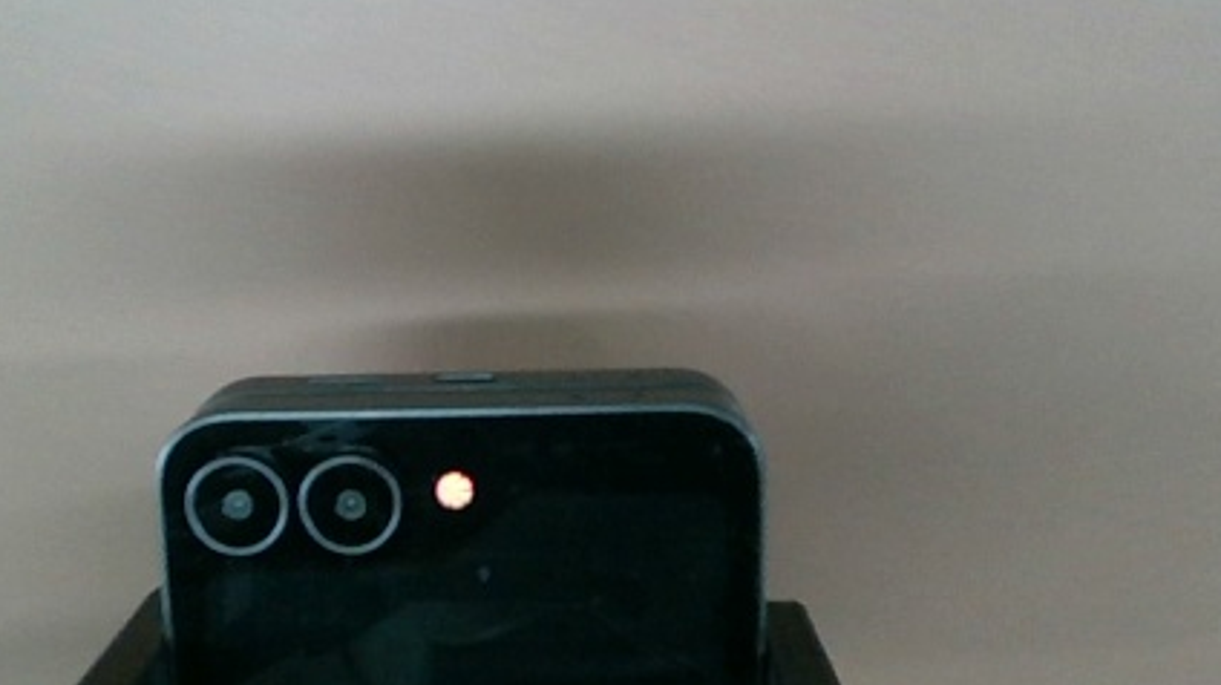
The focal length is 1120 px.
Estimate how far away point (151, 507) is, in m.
0.228
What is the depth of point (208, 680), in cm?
13.3
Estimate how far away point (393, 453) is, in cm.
13.0
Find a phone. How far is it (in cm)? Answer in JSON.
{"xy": [465, 594], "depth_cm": 13.1}
